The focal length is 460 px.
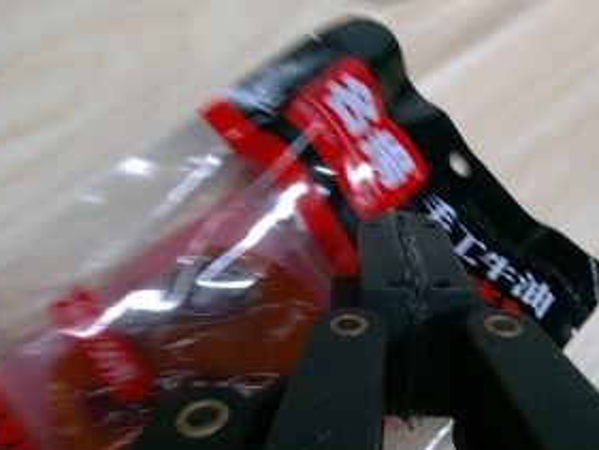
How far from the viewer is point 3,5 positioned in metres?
0.152

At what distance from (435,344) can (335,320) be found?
18 mm

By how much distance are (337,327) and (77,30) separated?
0.435ft

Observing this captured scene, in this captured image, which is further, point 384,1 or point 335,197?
point 384,1

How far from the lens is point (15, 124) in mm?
140

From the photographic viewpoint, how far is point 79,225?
5.24 inches

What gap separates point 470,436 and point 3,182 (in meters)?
0.132

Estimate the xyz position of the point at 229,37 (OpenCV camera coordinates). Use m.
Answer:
(-0.023, -0.062, 0.156)

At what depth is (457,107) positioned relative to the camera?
0.155 m

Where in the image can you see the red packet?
[224,254]

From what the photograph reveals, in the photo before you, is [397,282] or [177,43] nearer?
[397,282]

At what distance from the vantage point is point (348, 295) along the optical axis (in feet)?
0.281

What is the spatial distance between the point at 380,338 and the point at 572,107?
0.142 meters

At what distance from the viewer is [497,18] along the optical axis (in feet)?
0.556

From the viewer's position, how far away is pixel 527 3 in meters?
0.173

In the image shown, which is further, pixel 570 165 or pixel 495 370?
pixel 570 165

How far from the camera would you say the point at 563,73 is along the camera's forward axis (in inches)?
6.48

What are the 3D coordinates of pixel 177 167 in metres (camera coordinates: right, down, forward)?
(-0.035, -0.017, 0.140)
